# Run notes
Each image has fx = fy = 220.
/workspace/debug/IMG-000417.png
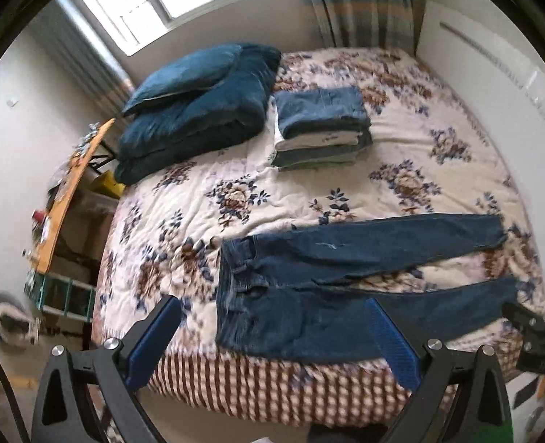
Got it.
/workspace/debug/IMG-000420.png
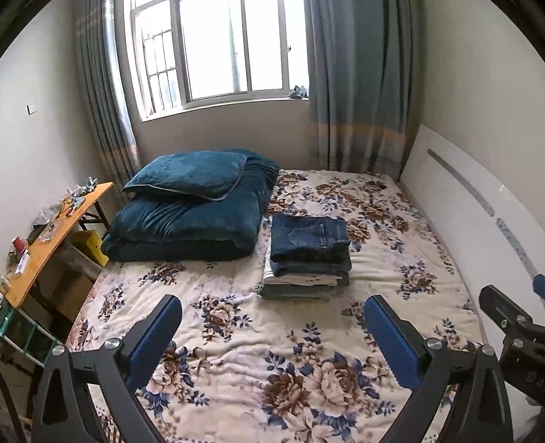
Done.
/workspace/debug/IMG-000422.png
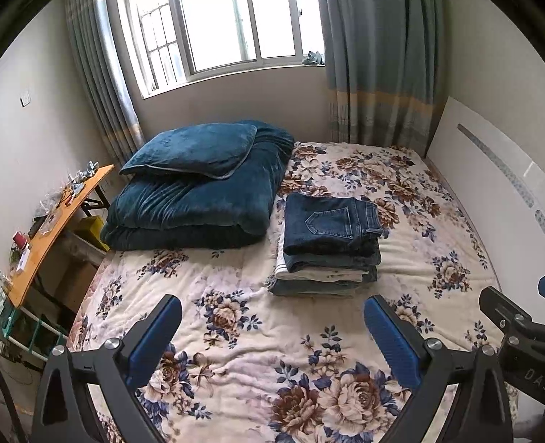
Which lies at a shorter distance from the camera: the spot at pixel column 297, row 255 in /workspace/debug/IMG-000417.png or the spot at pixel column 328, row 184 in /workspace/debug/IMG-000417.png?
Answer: the spot at pixel column 297, row 255 in /workspace/debug/IMG-000417.png
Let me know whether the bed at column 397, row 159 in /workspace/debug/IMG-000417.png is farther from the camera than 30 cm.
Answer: yes
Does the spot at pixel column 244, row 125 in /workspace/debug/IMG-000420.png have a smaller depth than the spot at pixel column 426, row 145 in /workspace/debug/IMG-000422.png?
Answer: no
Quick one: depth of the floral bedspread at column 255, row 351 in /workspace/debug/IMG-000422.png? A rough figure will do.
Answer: 53 cm
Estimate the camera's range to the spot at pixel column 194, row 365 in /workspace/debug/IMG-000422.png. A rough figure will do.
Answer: 51 cm
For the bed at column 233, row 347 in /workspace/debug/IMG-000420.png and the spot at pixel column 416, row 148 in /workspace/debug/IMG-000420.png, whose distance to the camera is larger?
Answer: the spot at pixel column 416, row 148 in /workspace/debug/IMG-000420.png
